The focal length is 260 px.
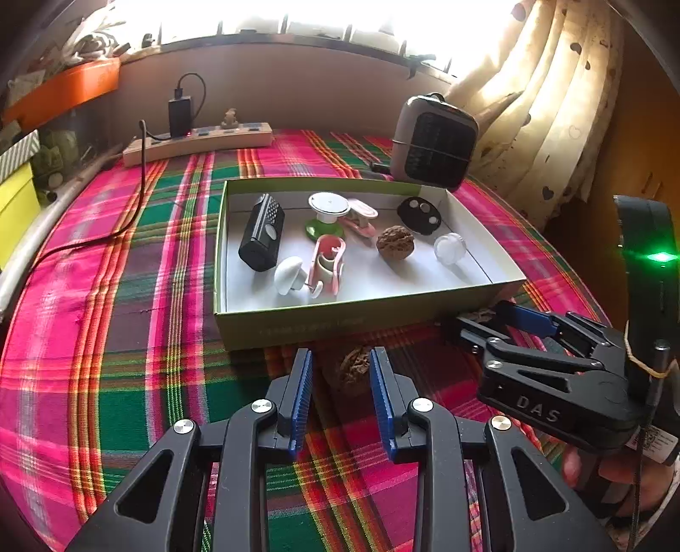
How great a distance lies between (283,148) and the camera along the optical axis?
37.0cm

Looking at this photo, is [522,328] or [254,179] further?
[254,179]

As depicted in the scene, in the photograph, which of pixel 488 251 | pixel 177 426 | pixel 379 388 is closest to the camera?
pixel 177 426

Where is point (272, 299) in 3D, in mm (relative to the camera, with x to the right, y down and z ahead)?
(-44, 7, 167)

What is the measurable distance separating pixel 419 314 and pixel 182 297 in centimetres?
16.0

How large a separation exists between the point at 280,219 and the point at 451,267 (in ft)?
0.523

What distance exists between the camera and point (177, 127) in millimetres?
295

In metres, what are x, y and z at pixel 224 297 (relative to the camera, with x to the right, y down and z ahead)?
(-0.072, 0.006, 0.153)

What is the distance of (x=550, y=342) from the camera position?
0.194 meters

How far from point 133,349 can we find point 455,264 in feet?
0.893

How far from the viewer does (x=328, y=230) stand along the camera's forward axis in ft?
0.706

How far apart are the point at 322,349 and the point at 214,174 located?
0.858ft

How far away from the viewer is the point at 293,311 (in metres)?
0.124

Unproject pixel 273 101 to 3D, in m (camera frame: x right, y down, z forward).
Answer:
(-0.140, -0.397, 0.439)

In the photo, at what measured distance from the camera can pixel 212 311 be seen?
0.507ft

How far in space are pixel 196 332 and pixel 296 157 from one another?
300 millimetres

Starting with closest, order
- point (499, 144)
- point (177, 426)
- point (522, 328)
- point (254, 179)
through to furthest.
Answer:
1. point (177, 426)
2. point (522, 328)
3. point (254, 179)
4. point (499, 144)

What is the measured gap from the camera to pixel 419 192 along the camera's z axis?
0.269 m

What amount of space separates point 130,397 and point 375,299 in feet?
0.499

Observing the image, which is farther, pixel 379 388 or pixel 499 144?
pixel 499 144

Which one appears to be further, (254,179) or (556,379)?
(254,179)

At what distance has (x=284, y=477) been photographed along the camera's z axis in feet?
0.330

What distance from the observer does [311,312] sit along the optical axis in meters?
0.129
